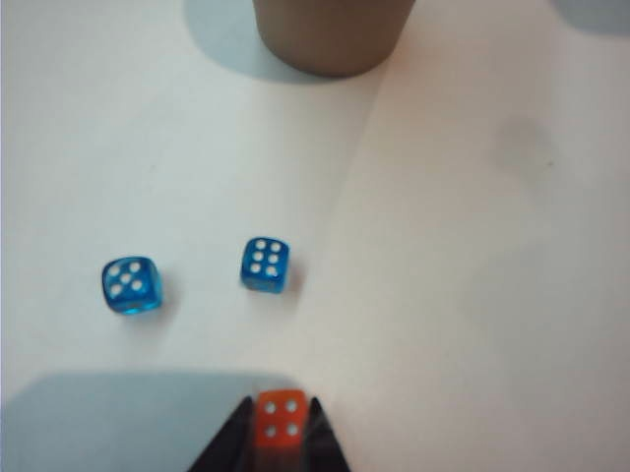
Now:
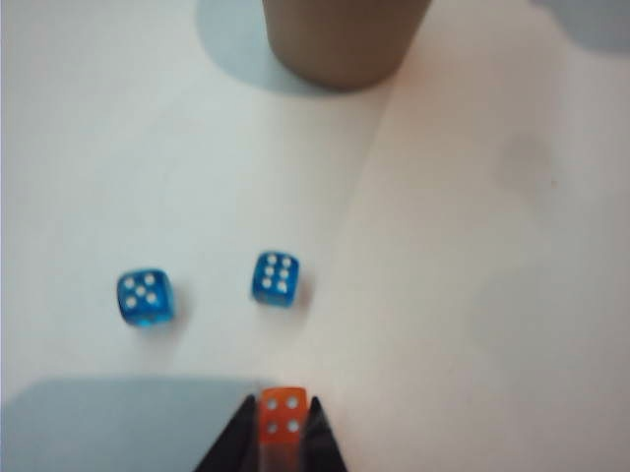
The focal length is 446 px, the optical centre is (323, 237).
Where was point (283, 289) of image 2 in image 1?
[273, 274]
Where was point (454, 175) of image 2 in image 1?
[448, 160]
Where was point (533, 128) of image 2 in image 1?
[528, 113]
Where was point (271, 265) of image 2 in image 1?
[260, 250]
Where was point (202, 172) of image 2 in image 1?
[191, 161]
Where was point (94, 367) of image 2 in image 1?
[80, 357]
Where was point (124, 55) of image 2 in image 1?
[113, 47]
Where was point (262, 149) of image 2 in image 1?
[252, 138]
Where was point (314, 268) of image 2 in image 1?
[305, 253]
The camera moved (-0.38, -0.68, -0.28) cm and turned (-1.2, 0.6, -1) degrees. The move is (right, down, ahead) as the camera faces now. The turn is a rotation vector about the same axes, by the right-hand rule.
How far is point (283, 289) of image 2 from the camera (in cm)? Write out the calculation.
Same point in image 1: (273, 274)
Lens distortion: small
Corrected for the turn = (273, 274) rotated by (1.2, -0.6, 1) degrees = (268, 264)
Shift in y = 264 - 289 = -25 px
Pixels from centre = 264 - 237 = 27 px
Depth = (focal length × move down - pixels from centre × move ahead) / shift = (446 × (-0.68) - 27 × (-0.28)) / (-25) = (-303.28 - (-7.56)) / (-25) = -295.72 / (-25) = 11.8 cm
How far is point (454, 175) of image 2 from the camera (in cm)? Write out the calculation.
Same point in image 1: (448, 160)
Lens distortion: small
Corrected for the turn = (448, 160) rotated by (1.2, -0.6, 1) degrees = (445, 153)
Shift in y = 153 - 175 = -22 px
Pixels from centre = 153 - 237 = -84 px
Depth = (focal length × move down - pixels from centre × move ahead) / shift = (446 × (-0.68) - (-84) × (-0.28)) / (-22) = (-303.28 - 23.52) / (-22) = -326.8 / (-22) = 14.9 cm
